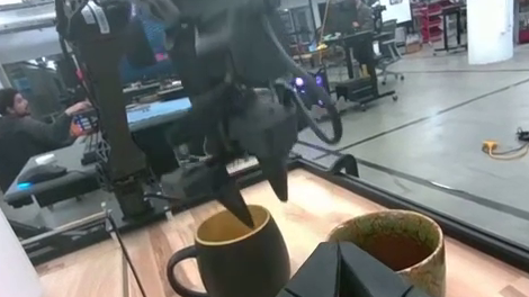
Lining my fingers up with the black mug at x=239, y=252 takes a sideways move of 7.3 centimetres to the left.
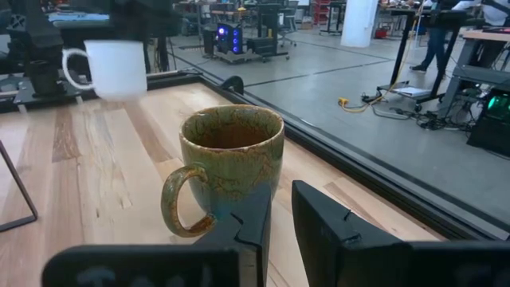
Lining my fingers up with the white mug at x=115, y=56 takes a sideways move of 22.2 centimetres to the left.
